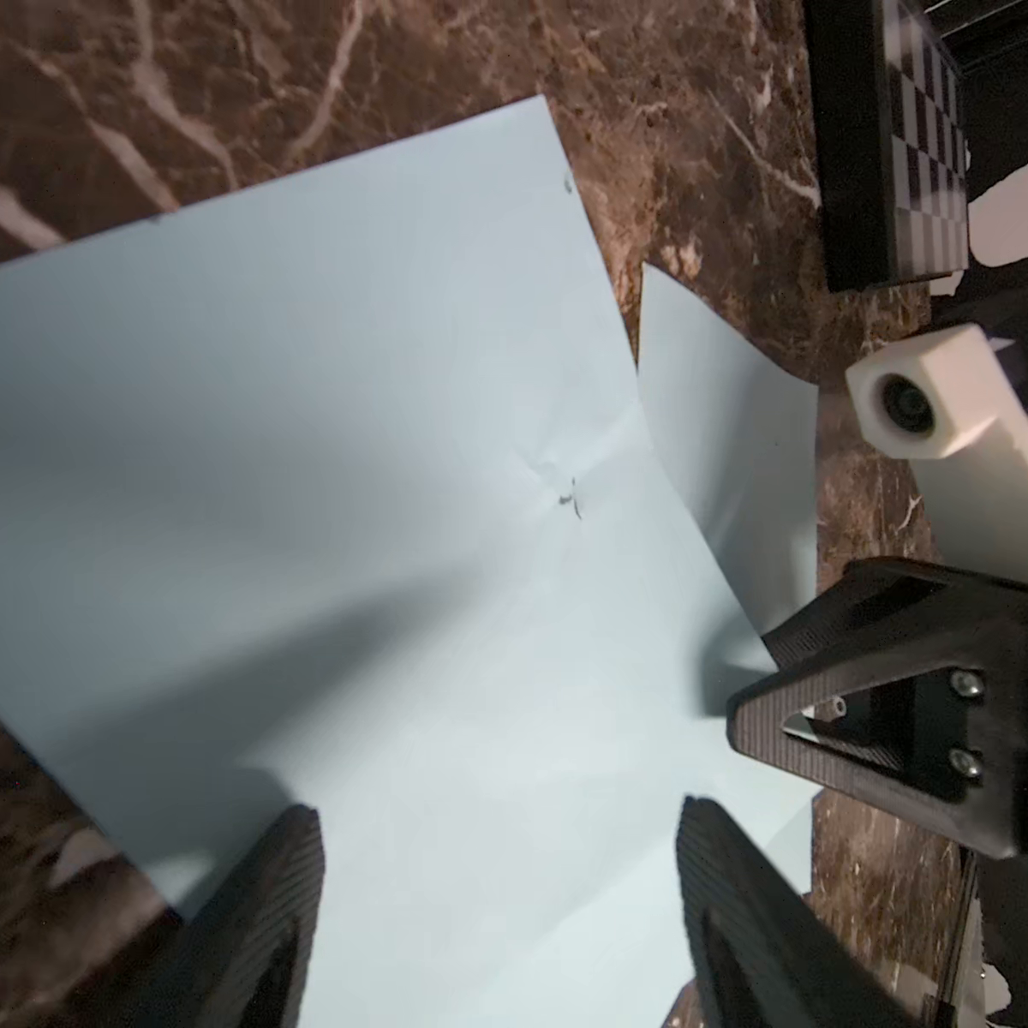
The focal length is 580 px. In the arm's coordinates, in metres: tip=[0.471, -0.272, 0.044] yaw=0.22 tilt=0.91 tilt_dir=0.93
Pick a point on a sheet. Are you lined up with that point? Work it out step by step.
Sheet: pixel (235, 469)
Going straight down, the gripper lands at: (405, 782)
Error right in the image ≈ -0.035 m
Error up in the image ≈ 0.055 m
Image right, in the arm's axes = (cos(yaw), sin(yaw)) = (cos(0.22), sin(0.22)) = (0.976, 0.218)
Image up, in the arm's axes = (-sin(yaw), cos(yaw)) = (-0.218, 0.976)
Move = error right × image right + error up × image up = -0.035 × (0.976, 0.218) + 0.055 × (-0.218, 0.976) = (-0.046, 0.046) m
Goal = tip + move = (0.471, -0.272) + (-0.046, 0.046) = (0.425, -0.226) m
Length of the move = √((-0.046)² + 0.046²) = 0.065 m
Lined up (within 0.02 m)? 0.065 ≥ 0.02, so no
